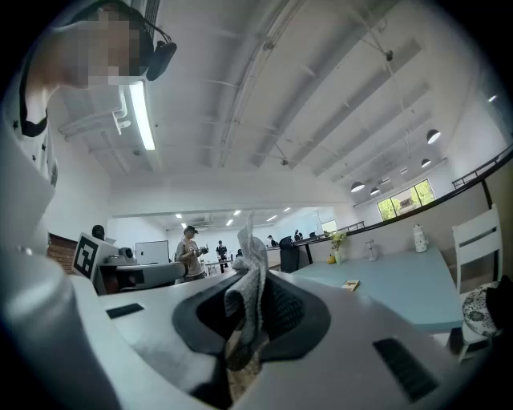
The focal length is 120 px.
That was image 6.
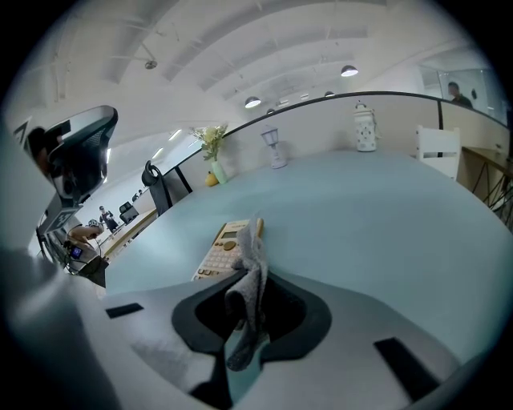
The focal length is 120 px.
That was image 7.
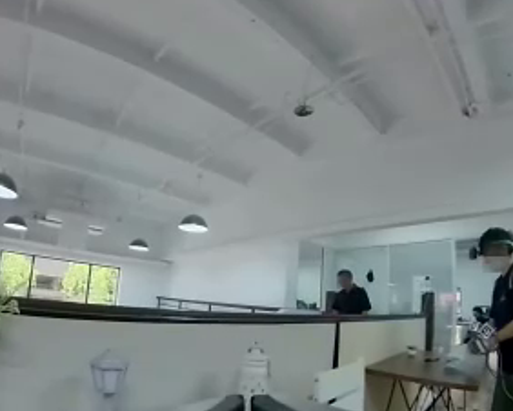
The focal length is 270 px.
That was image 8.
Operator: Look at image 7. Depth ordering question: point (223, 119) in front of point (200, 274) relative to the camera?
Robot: Nope
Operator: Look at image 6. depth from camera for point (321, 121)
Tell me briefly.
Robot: 8.5 ft or so.
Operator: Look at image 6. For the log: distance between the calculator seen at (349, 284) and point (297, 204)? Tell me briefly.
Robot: Approximately 11.5 ft.
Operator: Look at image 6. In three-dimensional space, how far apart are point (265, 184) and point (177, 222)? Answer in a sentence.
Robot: I'd say 14.6 ft.
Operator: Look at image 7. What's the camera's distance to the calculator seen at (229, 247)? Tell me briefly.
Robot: Maybe 0.5 ft.
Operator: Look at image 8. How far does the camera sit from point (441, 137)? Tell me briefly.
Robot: Depth: 10.9 ft.
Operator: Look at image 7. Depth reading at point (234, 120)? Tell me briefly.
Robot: Roughly 14.1 ft from the viewpoint.
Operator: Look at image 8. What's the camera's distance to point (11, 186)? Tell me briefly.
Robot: About 8.9 ft from the camera.
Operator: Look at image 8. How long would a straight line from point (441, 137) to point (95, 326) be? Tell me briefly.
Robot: Straight line: 13.6 ft.
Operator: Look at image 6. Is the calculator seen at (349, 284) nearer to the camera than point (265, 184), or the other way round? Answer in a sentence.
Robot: The nearer one is the calculator seen at (349, 284).
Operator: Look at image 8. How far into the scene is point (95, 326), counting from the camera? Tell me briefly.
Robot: Approximately 1.7 ft.
